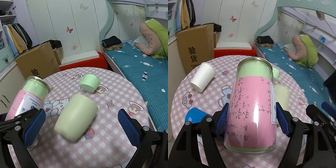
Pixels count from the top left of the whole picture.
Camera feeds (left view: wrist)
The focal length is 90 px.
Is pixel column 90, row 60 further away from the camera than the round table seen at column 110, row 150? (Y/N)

Y

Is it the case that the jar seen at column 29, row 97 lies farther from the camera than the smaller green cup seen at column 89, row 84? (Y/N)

N

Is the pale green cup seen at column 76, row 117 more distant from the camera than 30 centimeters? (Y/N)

N

